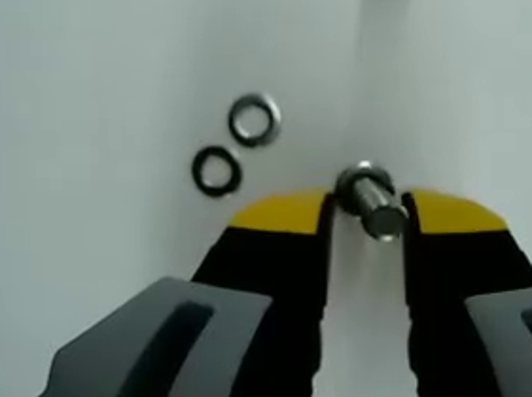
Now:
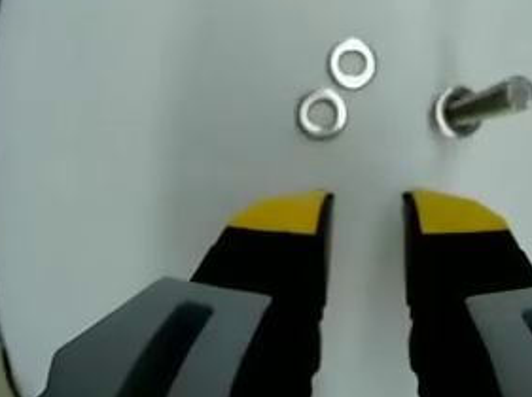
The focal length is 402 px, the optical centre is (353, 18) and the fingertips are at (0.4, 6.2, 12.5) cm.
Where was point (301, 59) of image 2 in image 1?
[207, 108]
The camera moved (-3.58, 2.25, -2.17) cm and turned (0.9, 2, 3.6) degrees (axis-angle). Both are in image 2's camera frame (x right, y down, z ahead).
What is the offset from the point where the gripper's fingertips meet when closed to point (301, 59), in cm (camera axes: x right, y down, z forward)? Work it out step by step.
Same point in image 1: (207, 108)
Lens distortion: too large to triangulate
Depth by eye ≈ 15.5 cm
Right of the camera = (x - centre x) · depth / focal length = (301 - 353) · 15.5 / 402 = -2.0 cm
Down from the camera = (y - centre y) · depth / focal length = (59 - 18) · 15.5 / 402 = 1.6 cm
Offset = (right, down, depth) - fingertips = (-2.0, 1.6, 15.5) - (0.4, 6.2, 12.5) = (-2.4, -4.6, 3.0) cm
Between the fingers? no
